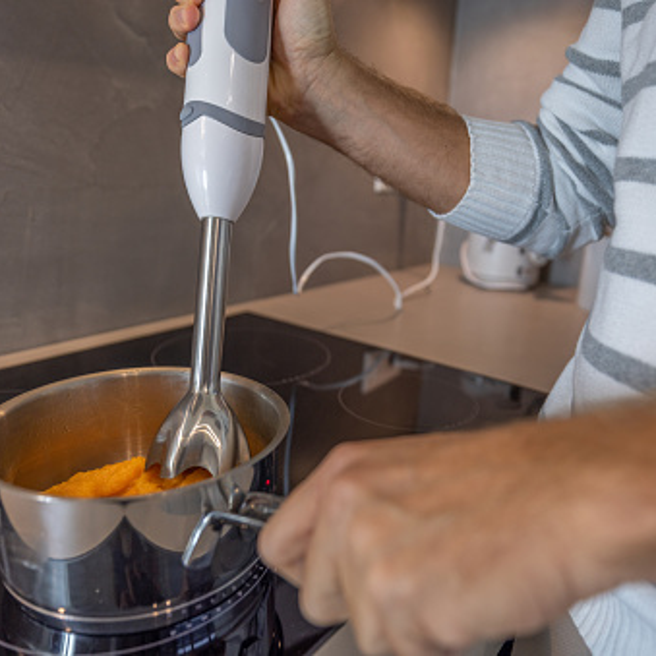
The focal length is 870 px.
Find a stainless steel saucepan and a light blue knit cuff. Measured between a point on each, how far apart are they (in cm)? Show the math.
Stainless steel saucepan: pixel (122, 531), depth ≈ 43.0 cm
Light blue knit cuff: pixel (498, 180), depth ≈ 68.4 cm
Difference across the image ≈ 31.1 cm
Depth difference = 68.4 - 43.0 = 25.4 cm
Total distance = √(difference across the image² + depth difference²) = √(31.1² + 25.4²) = 40.2 cm
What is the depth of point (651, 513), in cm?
32.0
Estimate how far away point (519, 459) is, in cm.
34.7
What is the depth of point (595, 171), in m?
0.686
